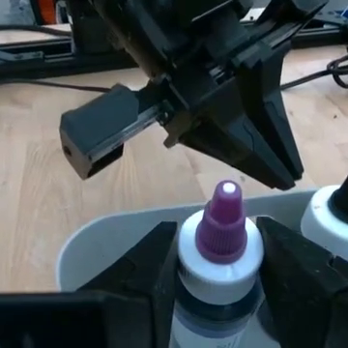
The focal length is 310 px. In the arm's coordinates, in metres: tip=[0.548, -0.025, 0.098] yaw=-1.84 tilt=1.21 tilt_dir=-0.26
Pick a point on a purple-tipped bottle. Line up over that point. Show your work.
Purple-tipped bottle: pixel (221, 241)
Spot straight below the gripper: (209, 339)
Error right in the picture ~ -0.001 m
Error up in the picture ~ -0.016 m (measured in the arm's xy plane; from this camera angle, the point appears above the landing spot)
Picture right, in the arm's axes = (cos(yaw), sin(yaw)) = (cos(-1.84), sin(-1.84)) = (-0.266, -0.964)
Picture up, in the arm's axes = (-sin(yaw), cos(yaw)) = (0.964, -0.266)
Move = error right * picture right + error up * picture up = -0.001 * (-0.266, -0.964) + (-0.016) * (0.964, -0.266) = (-0.015, 0.005) m
Target = tip + move = (0.548, -0.025) + (-0.015, 0.005) = (0.533, -0.020) m
Distance to move = sqrt((-0.015)**2 + 0.005**2) = 0.016 m
Lined up before the move (within 0.02 m)? 0.016 < 0.02, so yes
